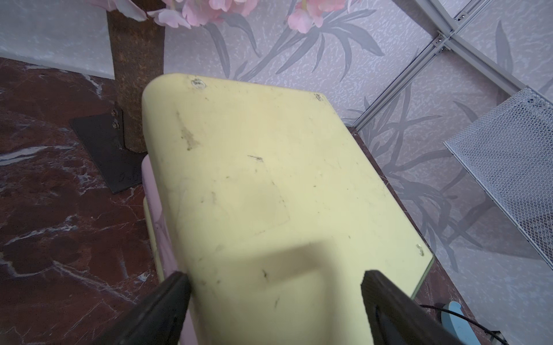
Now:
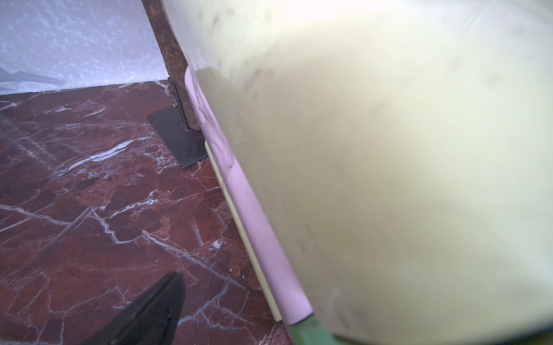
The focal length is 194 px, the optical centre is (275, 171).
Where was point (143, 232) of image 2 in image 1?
[54, 263]
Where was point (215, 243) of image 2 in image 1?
[141, 276]
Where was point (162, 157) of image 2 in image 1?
[87, 175]
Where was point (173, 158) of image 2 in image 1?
[101, 179]
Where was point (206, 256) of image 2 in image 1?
[131, 289]
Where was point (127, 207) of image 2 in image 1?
[33, 232]
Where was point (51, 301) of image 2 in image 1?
out of view
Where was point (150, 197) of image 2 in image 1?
[67, 222]
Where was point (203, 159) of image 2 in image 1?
[137, 186]
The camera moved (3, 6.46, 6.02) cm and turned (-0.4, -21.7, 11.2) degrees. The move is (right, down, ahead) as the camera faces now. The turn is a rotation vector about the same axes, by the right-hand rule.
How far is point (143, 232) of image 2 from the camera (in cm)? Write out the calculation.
Match in image 1: (54, 263)
Lens distortion: small
Without the rotation = (54, 263) rotated by (0.4, 21.7, -11.2) degrees = (191, 264)
Parallax in x = 191 - 143 = 48 px
Pixels from centre = 191 - 275 = -84 px
Depth = (focal length * move right - pixels from centre * move ahead) / parallax = (194 * 3 - (-84) * 6.02) / 48 = (582 - (-505.68)) / 48 = 1087.68 / 48 = 22.7 cm
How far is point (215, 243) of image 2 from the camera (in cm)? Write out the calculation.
Match in image 1: (141, 276)
Lens distortion: small, but non-square pixels can throw off triangulation
Depth by eye ~ 22.9 cm
